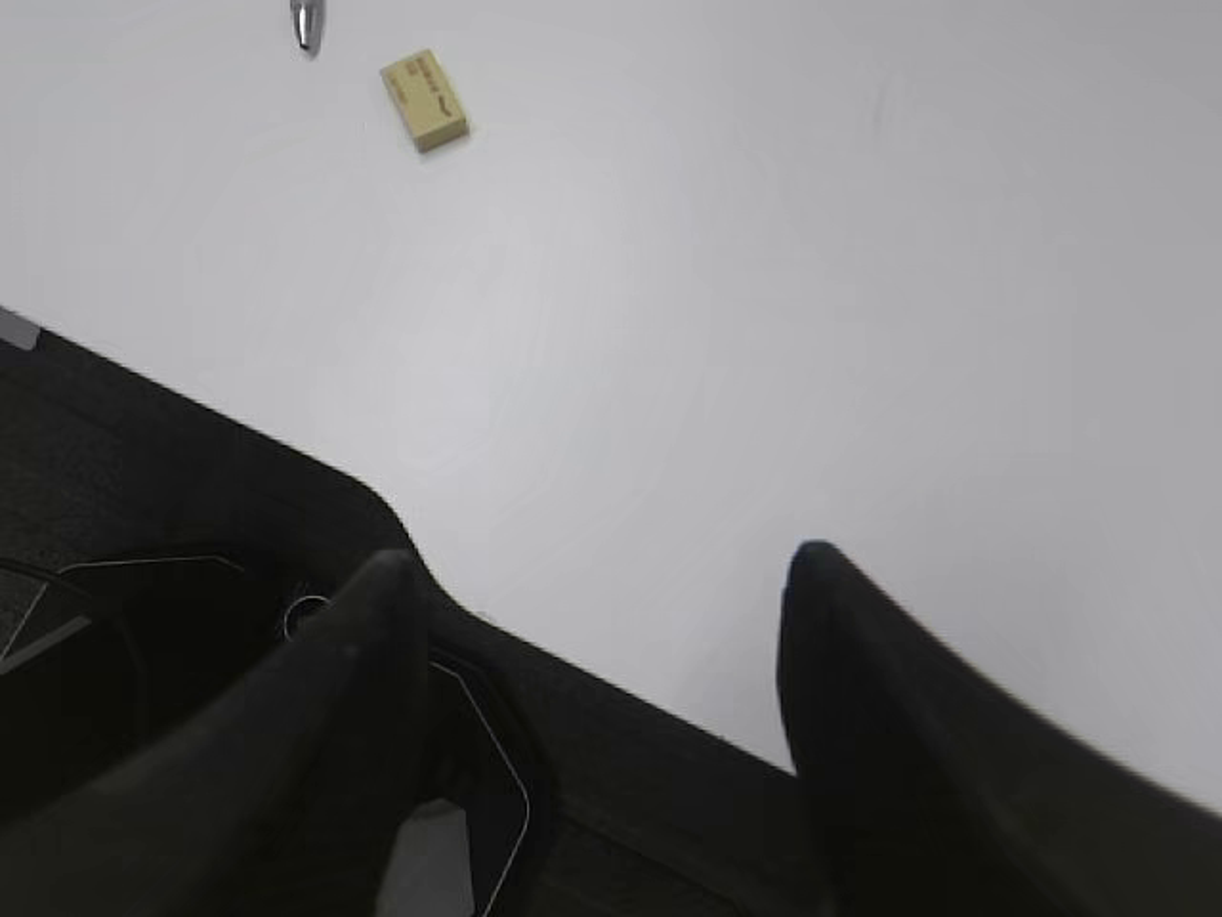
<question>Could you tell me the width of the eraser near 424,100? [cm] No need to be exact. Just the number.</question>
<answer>2</answer>
